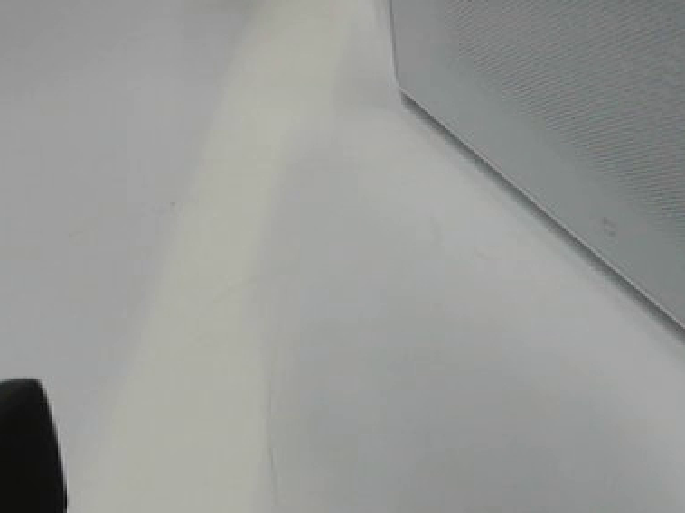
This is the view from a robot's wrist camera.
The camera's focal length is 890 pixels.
Prompt: Does pixel (615, 503) appear deeper in the image than pixel (179, 147)?
A. Yes
B. No
Response: B. No

Prompt: Identify whichever of pixel (573, 474) and pixel (96, 136) lies farther from the camera.
A. pixel (96, 136)
B. pixel (573, 474)
Response: A. pixel (96, 136)

Prompt: distance from camera to pixel (147, 414)?
A. 5.0 centimeters
B. 10.2 centimeters
C. 20.8 centimeters
D. 42.6 centimeters
Response: D. 42.6 centimeters

Prompt: Depth order question: does pixel (662, 510) come after pixel (205, 351) going away from the camera?
A. Yes
B. No
Response: B. No

Prompt: Distance, pixel (573, 474) to pixel (147, 414)?
A. 19.7 centimeters
B. 49.3 centimeters
C. 31.1 centimeters
D. 78.0 centimeters
Response: A. 19.7 centimeters

Prompt: I'd like to know the distance between pixel (615, 503) and pixel (205, 351).
A. 20.5 centimeters
B. 8.5 centimeters
C. 31.9 centimeters
D. 13.2 centimeters
Response: A. 20.5 centimeters

